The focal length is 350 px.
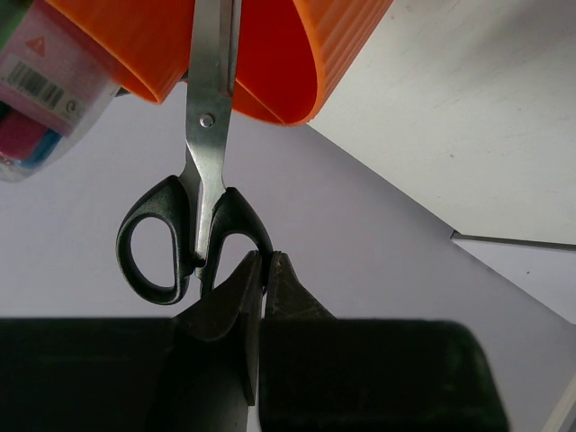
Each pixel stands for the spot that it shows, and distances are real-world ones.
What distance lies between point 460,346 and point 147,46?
0.10 meters

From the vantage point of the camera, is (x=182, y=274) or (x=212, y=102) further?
(x=182, y=274)

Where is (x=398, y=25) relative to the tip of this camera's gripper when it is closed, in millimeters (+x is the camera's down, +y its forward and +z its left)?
(-125, 46, -71)

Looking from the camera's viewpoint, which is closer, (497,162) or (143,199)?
(143,199)

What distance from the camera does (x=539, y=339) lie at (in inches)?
20.20

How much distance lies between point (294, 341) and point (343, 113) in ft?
1.12

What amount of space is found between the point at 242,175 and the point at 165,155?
10.3 centimetres

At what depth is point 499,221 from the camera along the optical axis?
1.160 feet

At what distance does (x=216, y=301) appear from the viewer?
90 mm

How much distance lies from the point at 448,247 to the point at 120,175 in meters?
0.46

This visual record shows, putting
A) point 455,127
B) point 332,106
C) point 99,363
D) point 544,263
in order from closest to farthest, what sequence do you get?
point 99,363 < point 455,127 < point 332,106 < point 544,263

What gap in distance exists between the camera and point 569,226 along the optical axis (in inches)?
11.01

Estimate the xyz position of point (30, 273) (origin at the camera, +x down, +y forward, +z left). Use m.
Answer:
(0.068, 0.445, 0.320)

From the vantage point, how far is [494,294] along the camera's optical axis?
1.656ft

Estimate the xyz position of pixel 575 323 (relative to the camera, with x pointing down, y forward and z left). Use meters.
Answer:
(0.150, 0.505, -0.425)

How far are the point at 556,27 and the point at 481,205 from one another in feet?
0.74

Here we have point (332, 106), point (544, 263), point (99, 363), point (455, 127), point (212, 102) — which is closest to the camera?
point (99, 363)

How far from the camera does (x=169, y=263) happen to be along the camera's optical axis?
46.1 centimetres

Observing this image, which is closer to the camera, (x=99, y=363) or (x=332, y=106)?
(x=99, y=363)

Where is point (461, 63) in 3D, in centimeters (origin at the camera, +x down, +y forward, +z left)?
(-8.6, 19.2, -9.9)

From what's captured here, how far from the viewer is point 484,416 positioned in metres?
0.03

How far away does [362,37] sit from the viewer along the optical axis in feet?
0.32

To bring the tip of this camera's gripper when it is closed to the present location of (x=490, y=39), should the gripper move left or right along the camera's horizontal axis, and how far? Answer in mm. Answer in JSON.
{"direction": "right", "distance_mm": 106}

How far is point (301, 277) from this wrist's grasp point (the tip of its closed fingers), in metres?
0.34

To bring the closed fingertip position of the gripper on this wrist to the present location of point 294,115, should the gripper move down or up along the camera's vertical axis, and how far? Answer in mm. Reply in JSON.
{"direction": "up", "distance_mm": 56}

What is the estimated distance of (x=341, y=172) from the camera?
0.48 metres

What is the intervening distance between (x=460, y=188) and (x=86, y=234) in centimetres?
44.0
